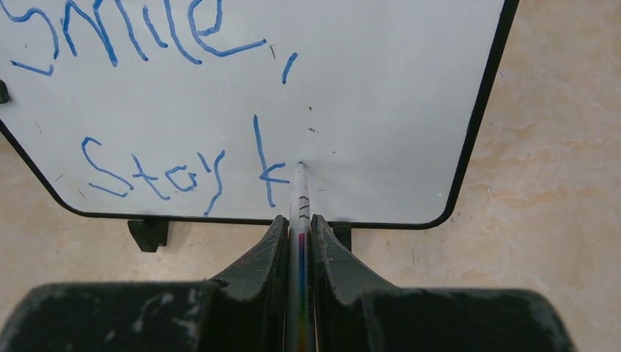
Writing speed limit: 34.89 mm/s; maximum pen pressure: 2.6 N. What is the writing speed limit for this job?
34.89 mm/s

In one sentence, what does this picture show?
A robot-style gripper is using a pen to write in blue on a black-edged whiteboard.

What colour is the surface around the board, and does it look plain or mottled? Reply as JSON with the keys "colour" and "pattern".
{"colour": "beige", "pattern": "mottled"}

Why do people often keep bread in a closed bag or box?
It helps stop the bread from drying out.

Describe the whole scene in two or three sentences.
A black gripper holds a slim, light-coloured marker against a whiteboard with a black border. Blue handwriting covers part of the board, and it looks like a word is still being written. The board rests on a beige, marbled surface.

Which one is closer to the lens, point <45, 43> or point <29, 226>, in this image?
Point <45, 43> is closer.

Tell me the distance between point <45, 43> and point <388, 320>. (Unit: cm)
My estimate is 22.7cm.

